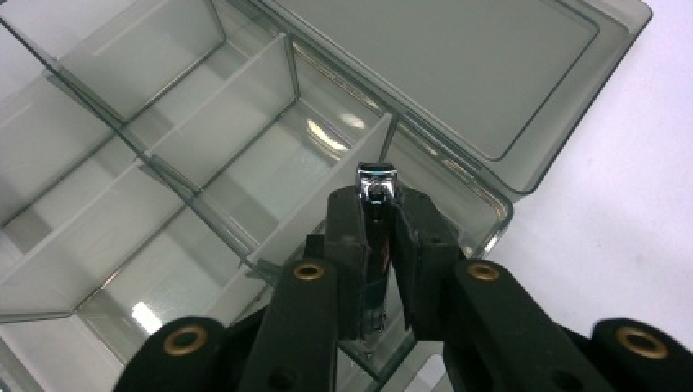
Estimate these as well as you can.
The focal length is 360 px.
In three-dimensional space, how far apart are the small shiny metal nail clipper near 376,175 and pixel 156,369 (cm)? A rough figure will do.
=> Approximately 6 centimeters.
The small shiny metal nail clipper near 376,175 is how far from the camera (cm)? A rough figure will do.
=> Approximately 9 centimeters.
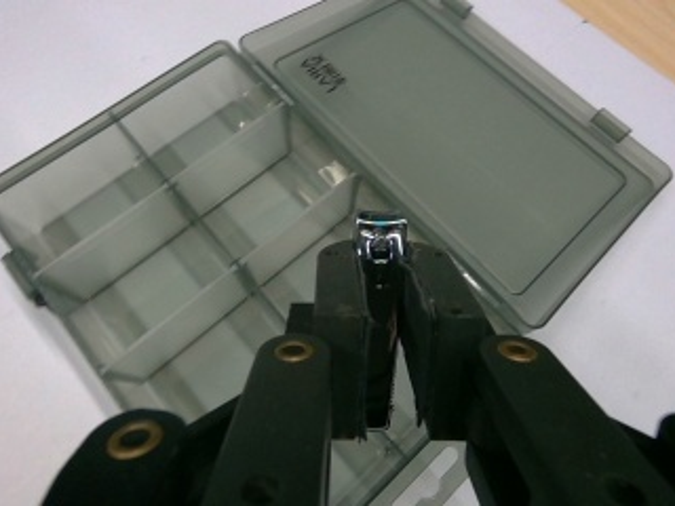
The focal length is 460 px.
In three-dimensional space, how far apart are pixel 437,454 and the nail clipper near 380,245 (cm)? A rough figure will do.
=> Approximately 11 centimeters.
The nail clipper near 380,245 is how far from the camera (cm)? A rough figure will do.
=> Approximately 9 centimeters.
